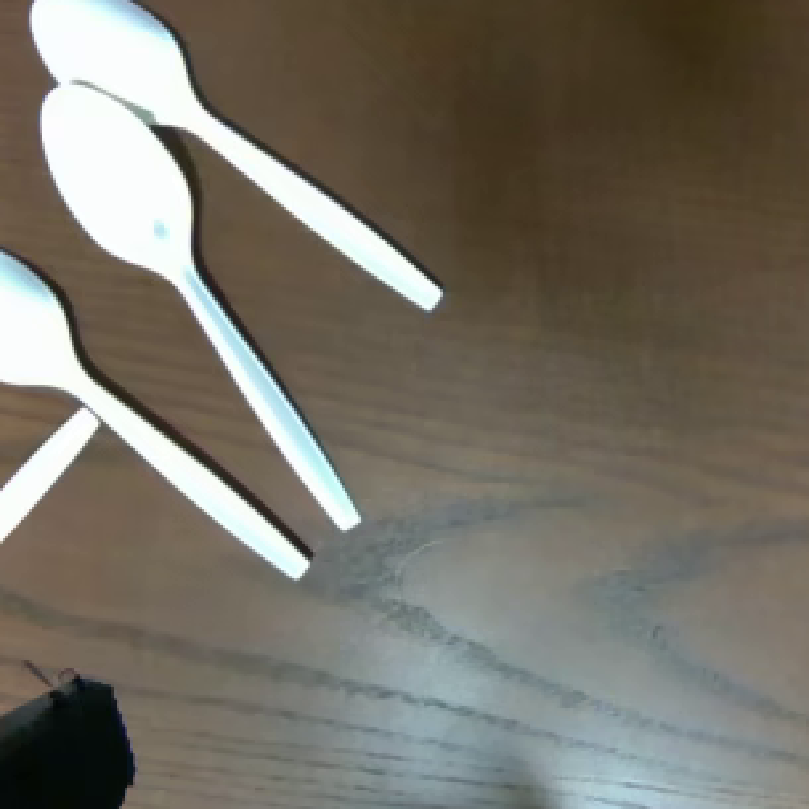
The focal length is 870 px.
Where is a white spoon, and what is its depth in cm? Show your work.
Position in the image: (118, 173)
Opposite edges: (57, 87), (350, 526)
Size in pixels = √((350 − 57)² + (526 − 87)²) = 528 px
Real size ≈ 17.3 cm
Distance = focal length × real size / size in pixels = 870 × 17.3 / 528 = 28.5 cm
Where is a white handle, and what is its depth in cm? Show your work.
Position in the image: (171, 460)
Opposite edges: (80, 385), (304, 572)
Size in pixels = √((304 − 80)² + (572 − 385)²) = 292 px
Real size ≈ 9.8 cm
Distance = focal length × real size / size in pixels = 870 × 9.8 / 292 = 29.2 cm
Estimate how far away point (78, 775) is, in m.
0.088
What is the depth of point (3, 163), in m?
0.288
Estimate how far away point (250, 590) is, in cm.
29.5
